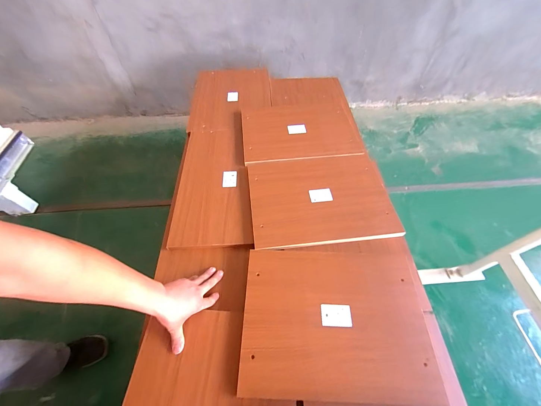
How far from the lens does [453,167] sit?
1550 millimetres

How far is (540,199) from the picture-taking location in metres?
1.342

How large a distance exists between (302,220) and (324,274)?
153 millimetres

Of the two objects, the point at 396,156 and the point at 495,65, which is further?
the point at 495,65

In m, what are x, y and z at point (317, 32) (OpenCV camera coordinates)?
(0.281, -1.020, 1.441)

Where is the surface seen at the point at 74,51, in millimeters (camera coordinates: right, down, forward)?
(-1119, -865, 1375)

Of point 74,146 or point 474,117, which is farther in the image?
point 474,117

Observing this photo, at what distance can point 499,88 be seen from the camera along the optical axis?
1914mm

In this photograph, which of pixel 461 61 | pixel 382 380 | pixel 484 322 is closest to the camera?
pixel 382 380

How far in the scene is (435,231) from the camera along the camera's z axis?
1.293 m

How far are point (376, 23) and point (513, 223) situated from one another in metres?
1.396

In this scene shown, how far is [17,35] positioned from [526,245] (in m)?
2.387

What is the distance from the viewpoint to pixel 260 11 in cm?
131.1

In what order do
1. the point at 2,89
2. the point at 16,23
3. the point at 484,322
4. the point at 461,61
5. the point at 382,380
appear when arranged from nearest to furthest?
1. the point at 382,380
2. the point at 484,322
3. the point at 16,23
4. the point at 2,89
5. the point at 461,61

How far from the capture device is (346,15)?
1.385 m

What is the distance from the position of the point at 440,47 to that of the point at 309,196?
171.5 cm

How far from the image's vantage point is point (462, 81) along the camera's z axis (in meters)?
1.875

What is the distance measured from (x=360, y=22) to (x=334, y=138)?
1.082 metres

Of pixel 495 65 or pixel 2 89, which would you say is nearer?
pixel 2 89

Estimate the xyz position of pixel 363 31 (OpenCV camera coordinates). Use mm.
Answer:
(562, -1035, 1453)

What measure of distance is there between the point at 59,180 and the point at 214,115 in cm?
125.7

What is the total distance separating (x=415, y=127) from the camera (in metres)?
1.775

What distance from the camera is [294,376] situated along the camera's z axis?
0.454m
